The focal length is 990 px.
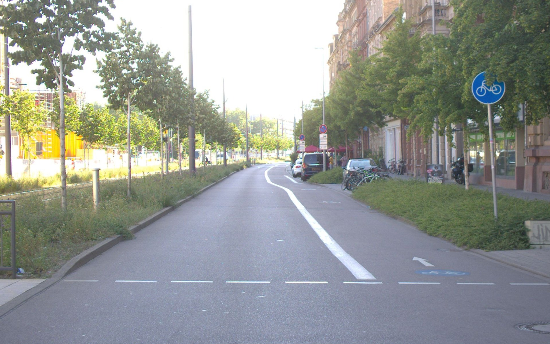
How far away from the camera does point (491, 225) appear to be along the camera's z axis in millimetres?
18122

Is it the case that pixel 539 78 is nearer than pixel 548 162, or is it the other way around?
pixel 539 78

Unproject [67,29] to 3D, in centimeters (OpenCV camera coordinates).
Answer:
(-409, -279, 1941)

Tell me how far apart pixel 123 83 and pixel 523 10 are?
12.9 m

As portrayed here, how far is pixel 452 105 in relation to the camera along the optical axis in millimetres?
29420

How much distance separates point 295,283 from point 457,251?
594 centimetres

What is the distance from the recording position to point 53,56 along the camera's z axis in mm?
19218

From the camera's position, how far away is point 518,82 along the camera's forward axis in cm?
1802

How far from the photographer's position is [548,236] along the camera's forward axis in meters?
17.0

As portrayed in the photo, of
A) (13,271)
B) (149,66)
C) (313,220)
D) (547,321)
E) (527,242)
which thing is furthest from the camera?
(149,66)

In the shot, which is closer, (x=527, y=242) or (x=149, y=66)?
(x=527, y=242)

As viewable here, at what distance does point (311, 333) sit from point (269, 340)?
1.90ft

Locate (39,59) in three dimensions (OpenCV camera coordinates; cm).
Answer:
(-443, -211, 1856)

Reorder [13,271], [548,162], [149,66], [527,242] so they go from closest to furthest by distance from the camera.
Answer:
[13,271]
[527,242]
[149,66]
[548,162]

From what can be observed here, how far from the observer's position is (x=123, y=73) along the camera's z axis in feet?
94.4

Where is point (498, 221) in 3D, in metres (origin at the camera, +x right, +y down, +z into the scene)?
(4.08, 0.91, 18.09)

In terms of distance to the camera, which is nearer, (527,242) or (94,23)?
(527,242)

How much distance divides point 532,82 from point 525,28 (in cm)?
120

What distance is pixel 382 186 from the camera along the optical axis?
37503 mm

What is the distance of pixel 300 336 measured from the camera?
864cm

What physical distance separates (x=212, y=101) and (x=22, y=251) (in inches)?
1862

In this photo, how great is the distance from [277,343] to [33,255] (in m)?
7.06

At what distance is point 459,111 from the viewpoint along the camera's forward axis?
28221mm
